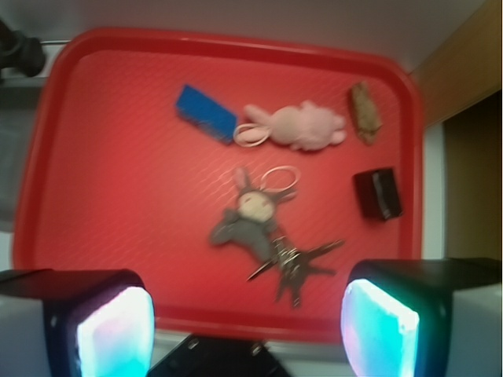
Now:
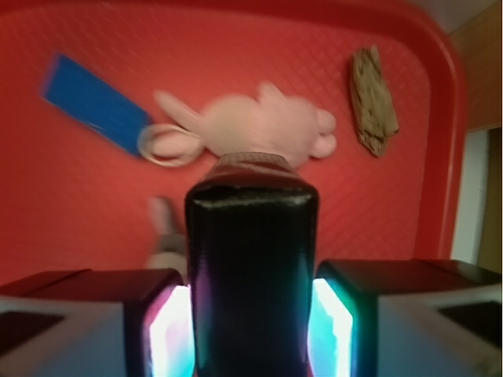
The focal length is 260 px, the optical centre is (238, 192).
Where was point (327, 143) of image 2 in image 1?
[339, 135]
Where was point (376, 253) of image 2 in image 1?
hidden
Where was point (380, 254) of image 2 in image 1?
hidden
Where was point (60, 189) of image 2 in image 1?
[180, 162]
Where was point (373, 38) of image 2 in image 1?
[363, 77]
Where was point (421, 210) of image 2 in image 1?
[400, 177]
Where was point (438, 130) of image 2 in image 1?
[405, 129]
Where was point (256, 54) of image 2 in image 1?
[296, 87]
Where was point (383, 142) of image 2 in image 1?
[372, 135]
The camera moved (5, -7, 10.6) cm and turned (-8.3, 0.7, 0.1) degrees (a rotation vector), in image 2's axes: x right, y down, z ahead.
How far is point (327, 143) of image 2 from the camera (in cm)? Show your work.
Match in image 1: (339, 135)
Lens distortion: small
With the camera's turn undone = (339, 135) rotated by (8.3, -0.7, -0.1) degrees = (340, 94)
Parallax in y = 94 - 143 = -49 px
Pixels from centre = 94 - 192 = -98 px
Depth = (focal length · move down - pixels from centre · move ahead) / parallax = (260 · (-7) - (-98) · 10.6) / (-49) = (-1820 - (-1038.8)) / (-49) = -781.2 / (-49) = 15.9 cm
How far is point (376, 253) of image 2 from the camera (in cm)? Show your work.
Match in image 1: hidden, so can't triangulate
Depth by eye ≈ 17.5 cm
